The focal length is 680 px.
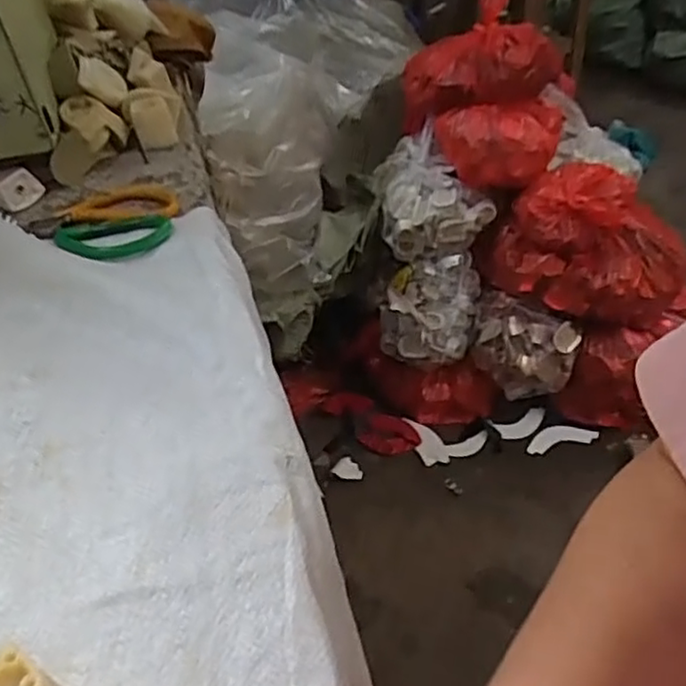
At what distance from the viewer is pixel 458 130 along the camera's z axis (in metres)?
1.171

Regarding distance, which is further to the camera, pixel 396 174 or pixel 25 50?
pixel 396 174

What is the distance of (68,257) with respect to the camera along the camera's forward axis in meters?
0.542

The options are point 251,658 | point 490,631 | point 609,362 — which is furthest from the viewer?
point 609,362

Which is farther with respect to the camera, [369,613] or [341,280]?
[341,280]

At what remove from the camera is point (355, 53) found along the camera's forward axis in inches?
51.73

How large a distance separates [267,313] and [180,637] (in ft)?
2.756

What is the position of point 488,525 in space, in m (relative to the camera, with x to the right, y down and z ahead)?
(0.245, 0.308, 1.139)

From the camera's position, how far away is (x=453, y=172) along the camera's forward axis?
1214 mm

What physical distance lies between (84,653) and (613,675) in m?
0.244

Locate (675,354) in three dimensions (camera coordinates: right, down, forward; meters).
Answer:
(0.141, 0.005, 0.285)

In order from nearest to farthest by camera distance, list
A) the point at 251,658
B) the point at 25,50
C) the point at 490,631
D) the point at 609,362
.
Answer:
the point at 251,658 → the point at 25,50 → the point at 490,631 → the point at 609,362

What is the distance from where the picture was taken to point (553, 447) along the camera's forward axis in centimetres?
127.6

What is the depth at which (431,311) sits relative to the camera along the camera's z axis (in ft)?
4.015

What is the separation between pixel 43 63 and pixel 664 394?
2.104 feet

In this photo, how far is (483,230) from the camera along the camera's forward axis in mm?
1234

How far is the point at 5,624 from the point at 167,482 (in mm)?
105

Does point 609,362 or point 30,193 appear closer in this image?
point 30,193

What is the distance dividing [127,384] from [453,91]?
36.88 inches

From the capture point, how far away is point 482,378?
4.201ft

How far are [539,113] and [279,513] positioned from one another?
1.037 meters

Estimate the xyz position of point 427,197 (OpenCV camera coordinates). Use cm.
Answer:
(15.1, -25.8, 119.8)

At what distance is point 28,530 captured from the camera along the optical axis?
1.252 ft
